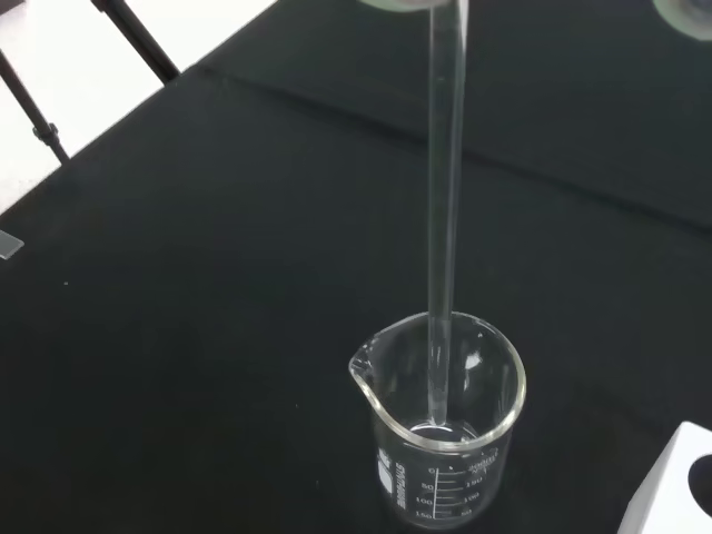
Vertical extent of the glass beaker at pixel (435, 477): 0.097 m.
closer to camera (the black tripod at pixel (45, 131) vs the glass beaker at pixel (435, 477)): The glass beaker.
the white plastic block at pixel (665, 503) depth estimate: 0.258 m.
